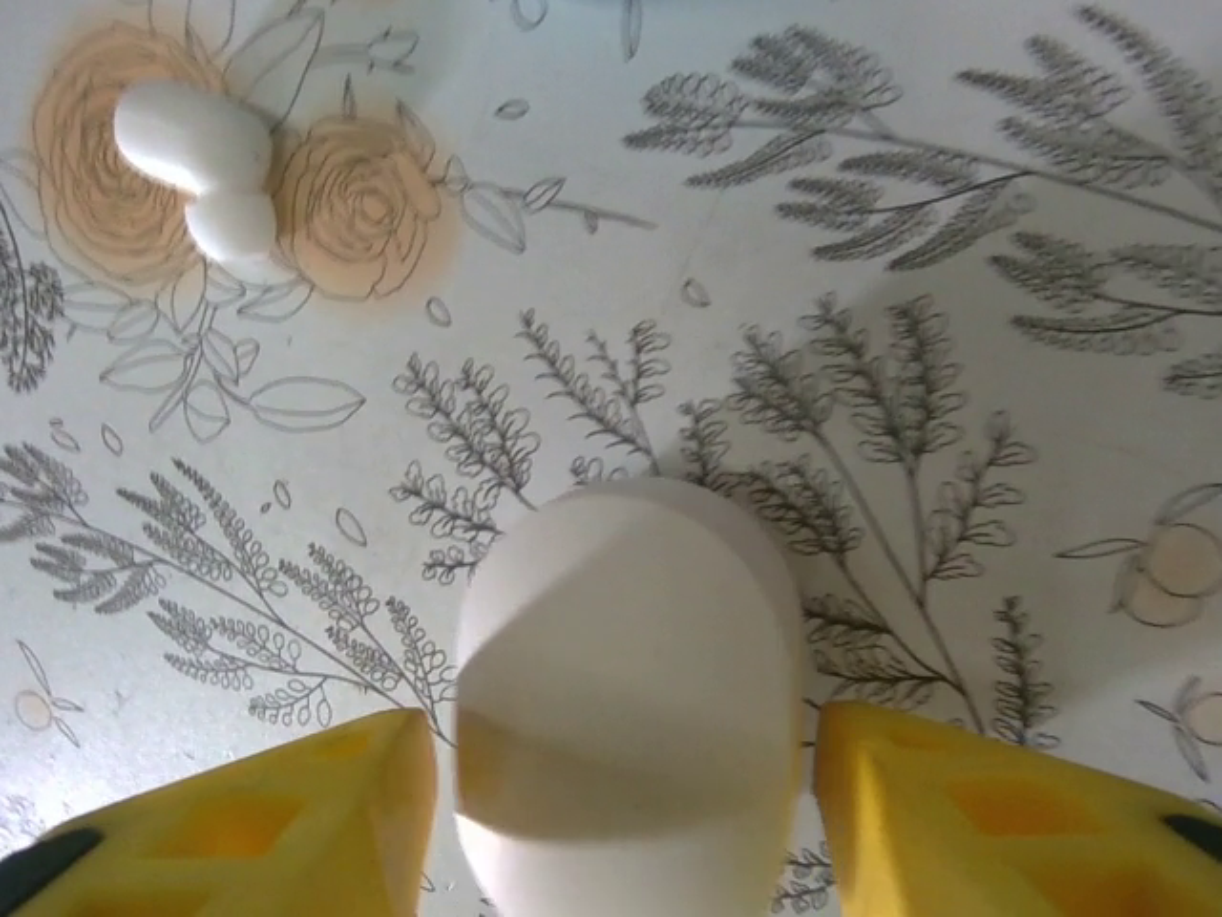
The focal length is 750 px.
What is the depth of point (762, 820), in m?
0.08
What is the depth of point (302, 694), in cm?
12.5
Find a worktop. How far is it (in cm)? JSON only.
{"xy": [953, 287], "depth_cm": 9.2}
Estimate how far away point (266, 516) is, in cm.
12.2
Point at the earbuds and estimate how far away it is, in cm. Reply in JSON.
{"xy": [191, 169], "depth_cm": 10.2}
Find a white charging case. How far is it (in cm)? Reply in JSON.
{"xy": [627, 633], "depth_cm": 8.4}
